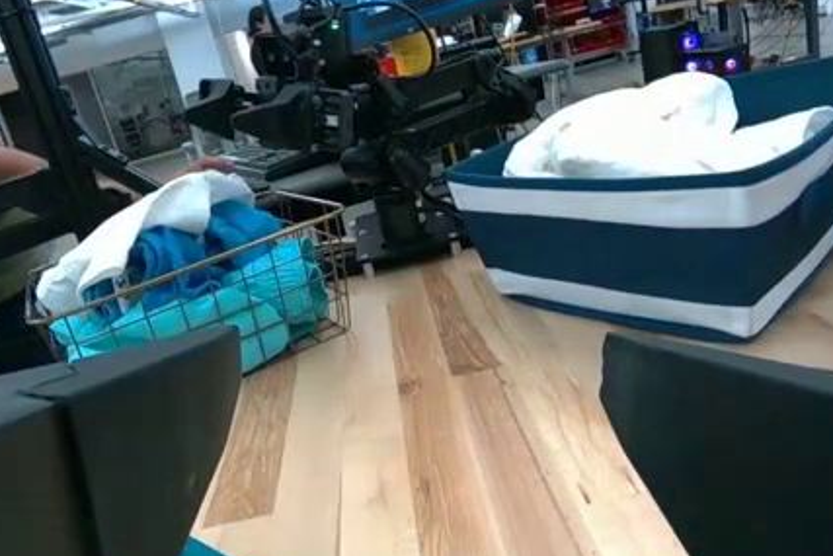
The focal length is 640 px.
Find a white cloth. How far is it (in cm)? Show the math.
Pixel: (176, 207)
Edges: (37, 295), (237, 177)
Span in the image = √((237 - 37)² + (295 - 177)²) = 232 px
Real span ≈ 20.7 cm
Distance from the camera = focal length · real span / span in the image = 640 · 20.7 / 232 = 57.1 cm
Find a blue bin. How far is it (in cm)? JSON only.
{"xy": [679, 256], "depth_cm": 42.9}
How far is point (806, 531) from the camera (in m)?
0.073
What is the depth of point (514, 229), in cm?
54.4
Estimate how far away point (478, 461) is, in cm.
39.6
